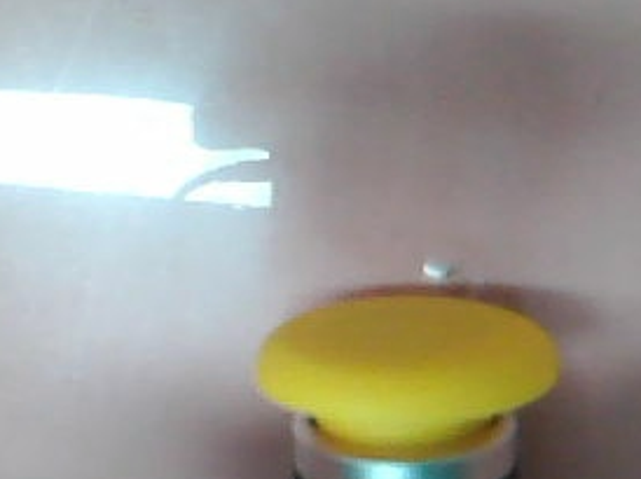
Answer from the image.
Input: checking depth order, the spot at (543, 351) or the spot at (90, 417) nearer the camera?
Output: the spot at (543, 351)
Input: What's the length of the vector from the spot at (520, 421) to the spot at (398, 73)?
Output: 0.06 m
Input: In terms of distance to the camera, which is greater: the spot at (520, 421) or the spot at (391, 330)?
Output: the spot at (520, 421)
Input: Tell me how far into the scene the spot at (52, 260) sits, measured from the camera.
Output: 0.17 m
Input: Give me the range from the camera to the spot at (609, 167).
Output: 0.17 m
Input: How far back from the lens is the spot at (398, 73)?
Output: 0.17 m
